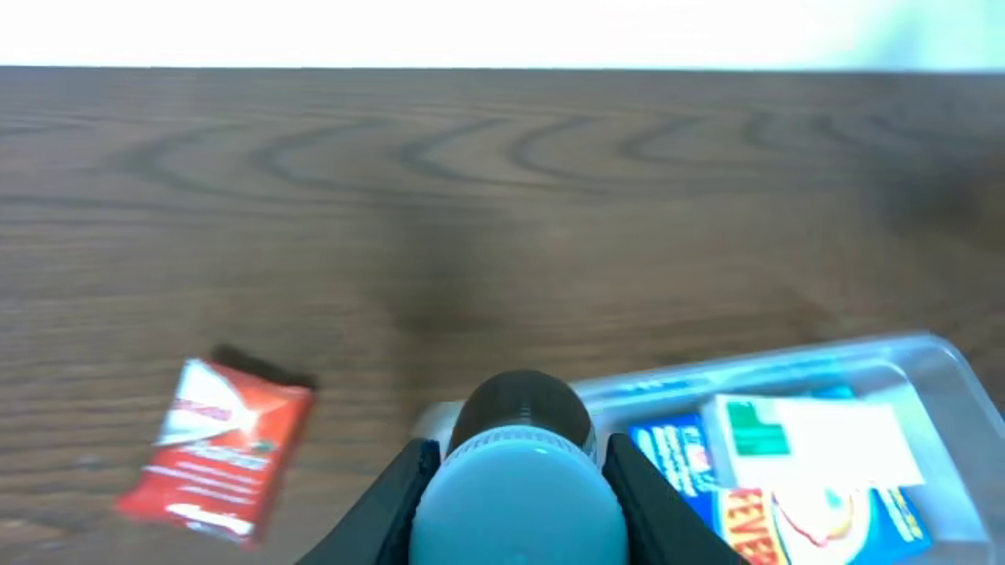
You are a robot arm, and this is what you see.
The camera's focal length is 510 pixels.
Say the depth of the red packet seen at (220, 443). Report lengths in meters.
0.266 m
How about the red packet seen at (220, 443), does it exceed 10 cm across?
no
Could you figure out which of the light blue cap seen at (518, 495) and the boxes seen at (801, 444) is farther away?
the boxes
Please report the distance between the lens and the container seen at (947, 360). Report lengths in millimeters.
290 mm
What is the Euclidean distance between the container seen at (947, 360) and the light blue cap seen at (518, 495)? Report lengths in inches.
13.2 in
